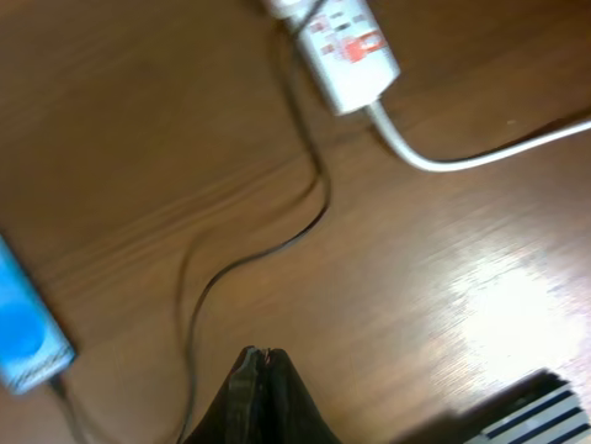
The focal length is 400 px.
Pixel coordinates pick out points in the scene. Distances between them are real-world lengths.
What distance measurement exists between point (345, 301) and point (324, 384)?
8.9 centimetres

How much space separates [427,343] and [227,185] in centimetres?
26.3

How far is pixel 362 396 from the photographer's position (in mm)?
422

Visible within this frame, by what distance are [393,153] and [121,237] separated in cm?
28.9

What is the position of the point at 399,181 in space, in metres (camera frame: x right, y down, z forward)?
(0.105, -0.041, 0.413)

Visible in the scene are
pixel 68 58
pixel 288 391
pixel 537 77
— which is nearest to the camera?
pixel 288 391

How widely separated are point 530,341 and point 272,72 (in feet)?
1.26

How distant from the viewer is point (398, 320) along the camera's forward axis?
421mm

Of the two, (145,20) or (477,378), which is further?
(477,378)

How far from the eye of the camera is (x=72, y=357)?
1.289 feet

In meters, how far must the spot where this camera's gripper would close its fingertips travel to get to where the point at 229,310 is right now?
0.32

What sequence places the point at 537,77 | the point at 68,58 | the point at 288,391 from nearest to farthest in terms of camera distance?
1. the point at 288,391
2. the point at 68,58
3. the point at 537,77

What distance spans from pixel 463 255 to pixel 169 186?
0.31 meters

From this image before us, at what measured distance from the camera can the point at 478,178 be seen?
41.9cm

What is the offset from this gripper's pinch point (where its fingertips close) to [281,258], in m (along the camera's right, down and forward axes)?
(-0.008, 0.002, 0.313)

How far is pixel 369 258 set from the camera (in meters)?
0.41

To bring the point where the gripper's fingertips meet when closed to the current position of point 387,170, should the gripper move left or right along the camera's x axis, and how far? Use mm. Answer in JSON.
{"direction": "right", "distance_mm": 99}

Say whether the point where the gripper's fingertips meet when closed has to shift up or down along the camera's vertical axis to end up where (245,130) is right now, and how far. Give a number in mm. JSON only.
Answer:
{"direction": "up", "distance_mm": 127}

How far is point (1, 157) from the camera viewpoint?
382 mm

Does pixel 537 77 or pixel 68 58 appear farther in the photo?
pixel 537 77

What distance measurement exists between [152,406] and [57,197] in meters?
0.24

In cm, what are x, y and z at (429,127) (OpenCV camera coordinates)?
(13.4, -9.5, 41.2)

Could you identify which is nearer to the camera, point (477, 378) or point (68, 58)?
point (68, 58)

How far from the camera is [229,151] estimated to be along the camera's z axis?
1.307ft

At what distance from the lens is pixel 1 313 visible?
38.2 centimetres

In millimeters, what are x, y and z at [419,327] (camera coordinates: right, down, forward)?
(127, 109, 423)

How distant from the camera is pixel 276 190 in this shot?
1.325 ft
